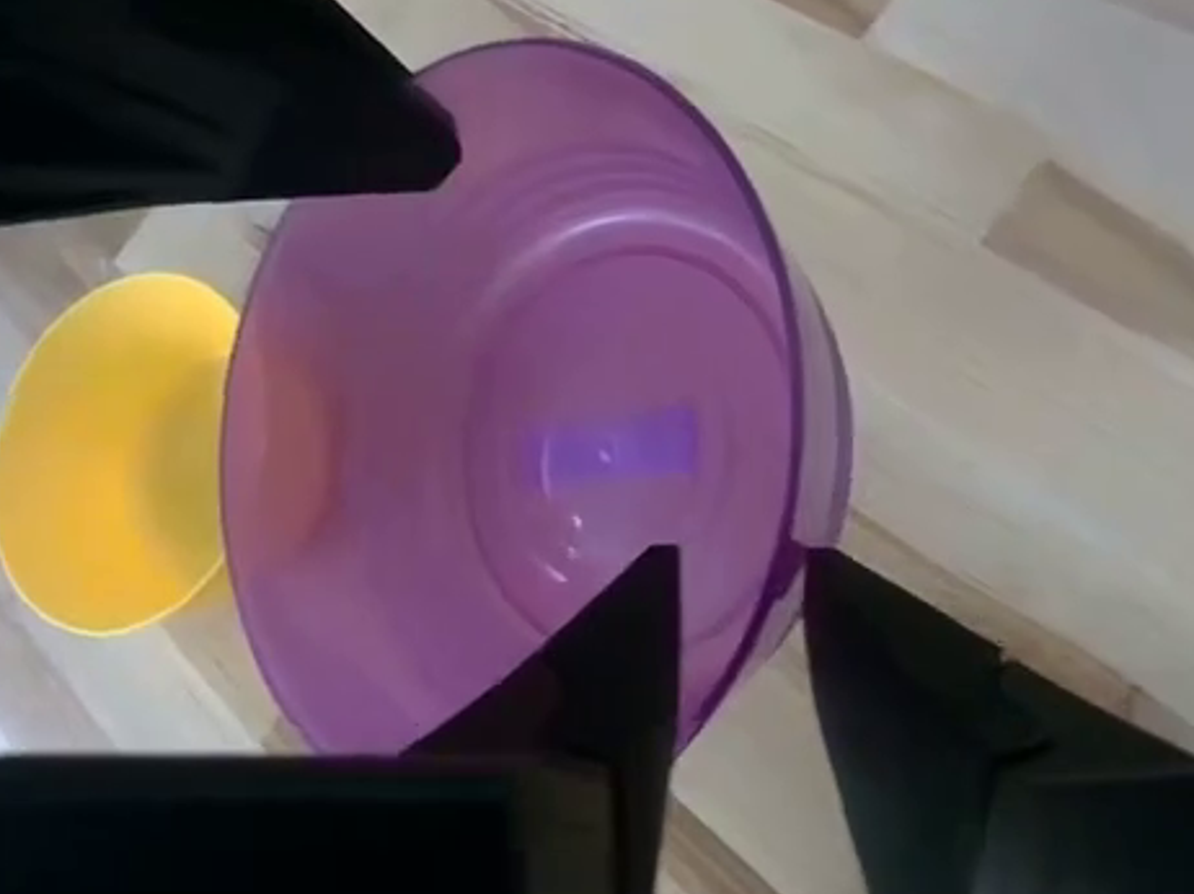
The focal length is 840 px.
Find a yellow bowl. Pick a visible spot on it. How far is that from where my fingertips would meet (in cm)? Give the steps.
Where the fingertips would meet: pixel (751, 602), depth ≈ 11.0 cm
Yellow bowl: pixel (102, 448), depth ≈ 31.1 cm
Ahead = object depth − fingertip depth = 31.1 − 11.0 = 20.1 cm
Right of the fingertips ≈ -22.4 cm
Down from the fingertips ≈ -2.2 cm
Total distance = √(ahead² + right² + down²) = √(20.1² + (-22.4)² + (-2.2)²) = 30.2 cm
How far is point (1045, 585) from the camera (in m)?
0.223
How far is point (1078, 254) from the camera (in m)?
0.236
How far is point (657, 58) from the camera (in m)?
0.293
